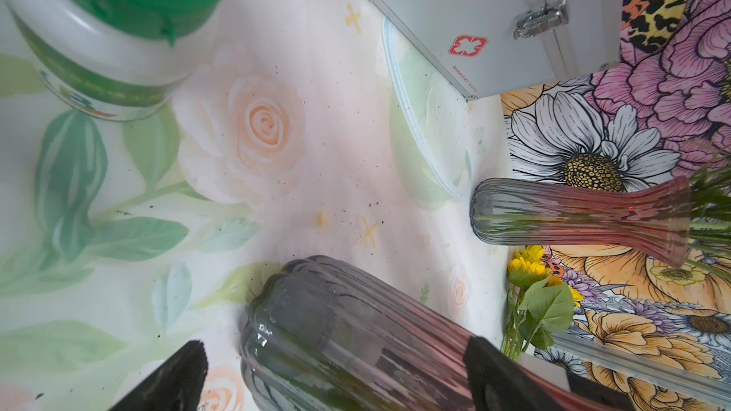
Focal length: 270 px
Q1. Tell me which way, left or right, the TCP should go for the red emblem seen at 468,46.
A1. right

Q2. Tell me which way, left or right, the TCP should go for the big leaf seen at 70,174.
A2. left

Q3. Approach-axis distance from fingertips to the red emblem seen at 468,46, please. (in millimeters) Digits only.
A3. 271

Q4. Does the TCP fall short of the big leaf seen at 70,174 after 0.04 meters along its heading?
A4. yes

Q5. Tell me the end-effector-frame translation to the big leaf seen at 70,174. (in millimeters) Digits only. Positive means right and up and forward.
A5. [-121, 44, 52]

